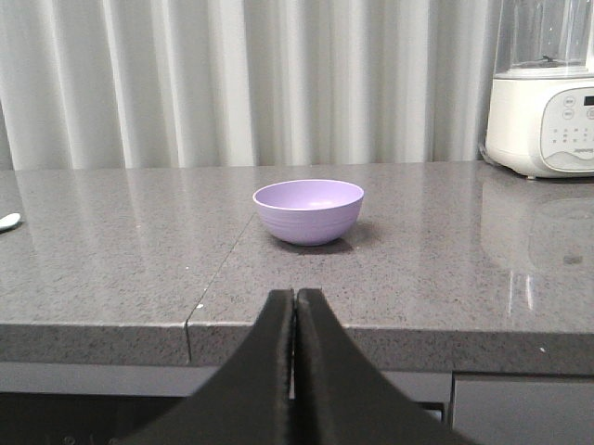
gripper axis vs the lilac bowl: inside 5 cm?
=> No
